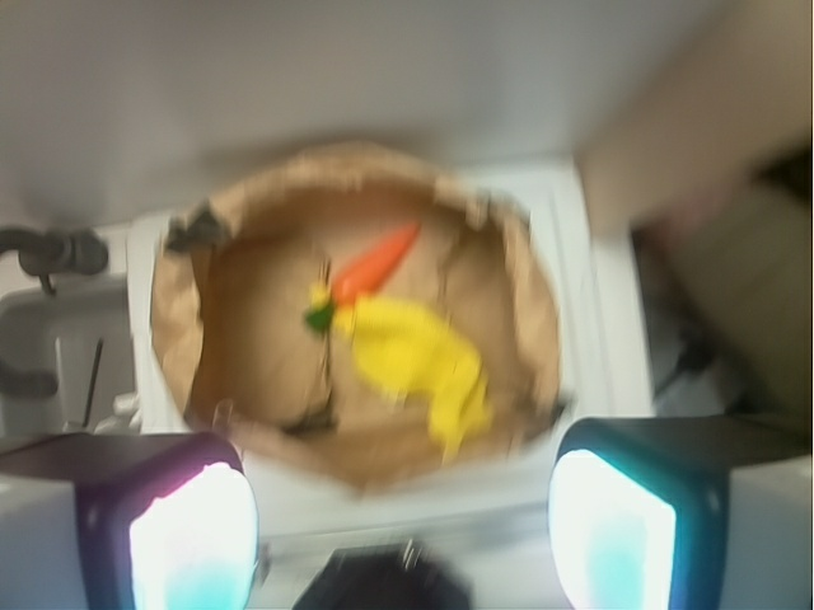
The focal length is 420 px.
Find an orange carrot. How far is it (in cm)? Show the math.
Location: (365, 272)
Edges: (332, 298), (415, 239)
Size in the image = sqrt((415 - 332)^2 + (298 - 239)^2) = 102 px
Physical size ≈ 8.9 cm
Distance from the camera = focal length * physical size / size in the image = 420 * 8.9 / 102 = 36.6 cm
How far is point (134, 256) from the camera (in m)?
0.409
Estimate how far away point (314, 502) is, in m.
0.347
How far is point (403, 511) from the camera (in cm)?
33.9
